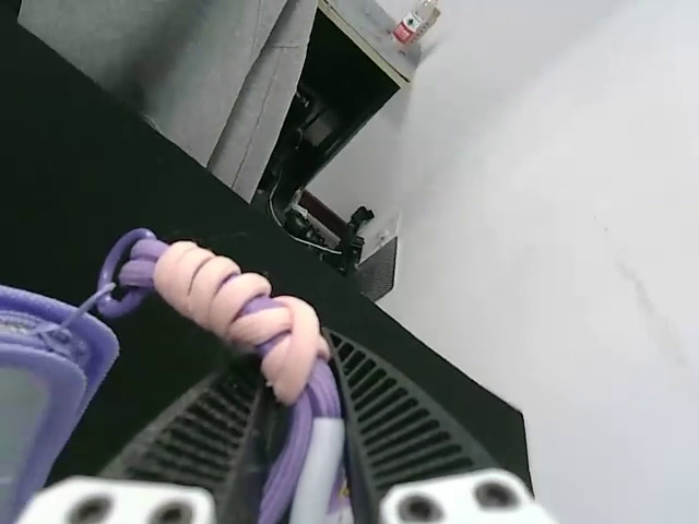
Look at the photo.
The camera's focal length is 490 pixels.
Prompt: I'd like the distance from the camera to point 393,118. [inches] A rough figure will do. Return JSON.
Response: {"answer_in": 72}

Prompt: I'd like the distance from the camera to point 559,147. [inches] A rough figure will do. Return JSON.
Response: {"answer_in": 46}

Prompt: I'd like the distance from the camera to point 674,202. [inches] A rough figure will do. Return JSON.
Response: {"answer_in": 32}

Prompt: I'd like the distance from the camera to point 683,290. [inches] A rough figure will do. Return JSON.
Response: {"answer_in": 28}

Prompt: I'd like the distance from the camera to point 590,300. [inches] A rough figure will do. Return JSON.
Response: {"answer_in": 33}

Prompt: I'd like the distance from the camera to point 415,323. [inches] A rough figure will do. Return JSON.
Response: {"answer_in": 49}

